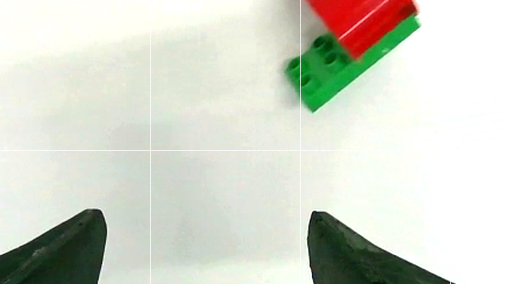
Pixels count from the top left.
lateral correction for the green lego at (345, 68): right: 6 centimeters
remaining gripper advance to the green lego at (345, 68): 9 centimeters
